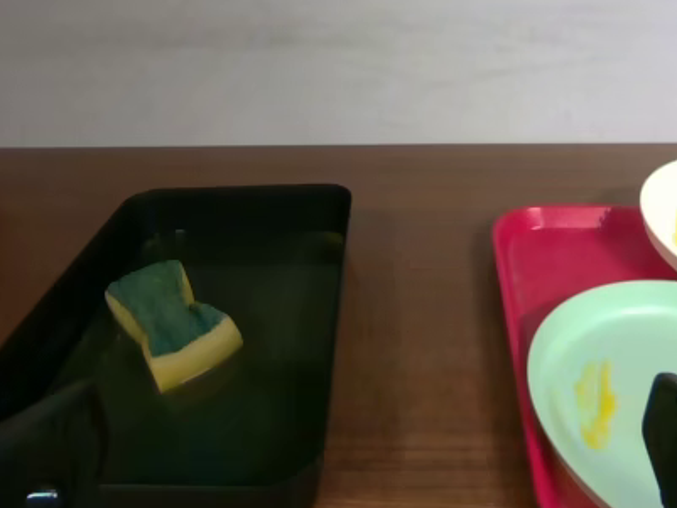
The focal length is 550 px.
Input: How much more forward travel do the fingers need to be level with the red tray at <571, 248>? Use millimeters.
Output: 297 millimeters
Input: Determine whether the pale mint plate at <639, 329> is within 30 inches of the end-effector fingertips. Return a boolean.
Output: true
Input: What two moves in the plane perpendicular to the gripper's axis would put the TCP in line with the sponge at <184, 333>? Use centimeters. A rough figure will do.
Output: 12 centimeters left; 14 centimeters down
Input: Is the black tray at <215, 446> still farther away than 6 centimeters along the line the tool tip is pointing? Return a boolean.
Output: true
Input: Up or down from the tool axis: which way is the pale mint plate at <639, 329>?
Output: down
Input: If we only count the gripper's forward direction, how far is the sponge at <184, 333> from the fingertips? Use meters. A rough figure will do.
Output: 0.19 meters
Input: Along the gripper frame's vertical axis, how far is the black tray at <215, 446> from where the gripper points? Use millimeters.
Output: 163 millimeters down
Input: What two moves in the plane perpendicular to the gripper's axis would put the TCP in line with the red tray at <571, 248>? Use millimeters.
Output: 148 millimeters right; 138 millimeters down
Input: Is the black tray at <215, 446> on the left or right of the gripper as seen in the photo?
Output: left
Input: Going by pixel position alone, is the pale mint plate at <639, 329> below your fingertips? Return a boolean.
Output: false
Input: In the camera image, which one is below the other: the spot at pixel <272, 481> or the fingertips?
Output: the spot at pixel <272, 481>
